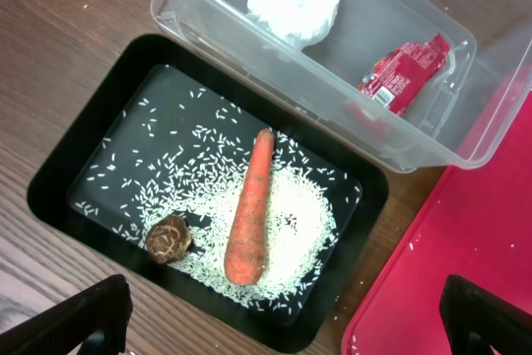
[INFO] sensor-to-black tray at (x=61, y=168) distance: 10.6 inches.
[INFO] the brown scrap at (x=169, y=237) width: 1.5 inches.
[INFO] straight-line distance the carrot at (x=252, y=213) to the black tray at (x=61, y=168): 6.6 inches.
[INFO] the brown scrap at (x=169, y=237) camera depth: 10.9 inches.
